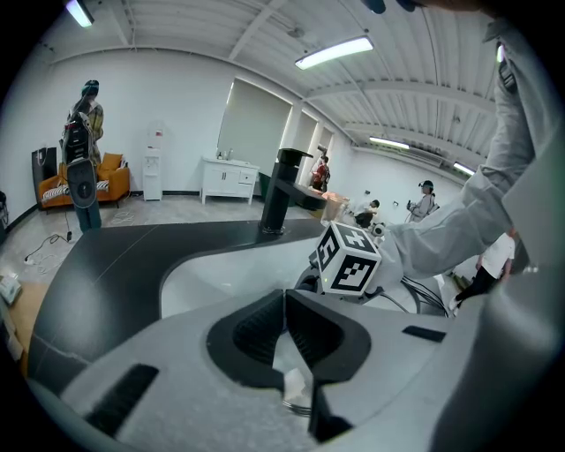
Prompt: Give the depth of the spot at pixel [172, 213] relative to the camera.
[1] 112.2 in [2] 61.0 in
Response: 2

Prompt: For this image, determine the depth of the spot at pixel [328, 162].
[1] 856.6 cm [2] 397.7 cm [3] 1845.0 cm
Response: 2

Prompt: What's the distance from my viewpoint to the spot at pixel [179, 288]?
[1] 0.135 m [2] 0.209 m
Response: 1

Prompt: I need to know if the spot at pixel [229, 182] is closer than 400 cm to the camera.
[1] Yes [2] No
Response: 1

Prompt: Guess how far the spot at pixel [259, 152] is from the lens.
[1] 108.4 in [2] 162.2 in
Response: 1

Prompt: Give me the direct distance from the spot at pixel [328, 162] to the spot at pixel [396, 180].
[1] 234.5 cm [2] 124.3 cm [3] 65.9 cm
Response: 1

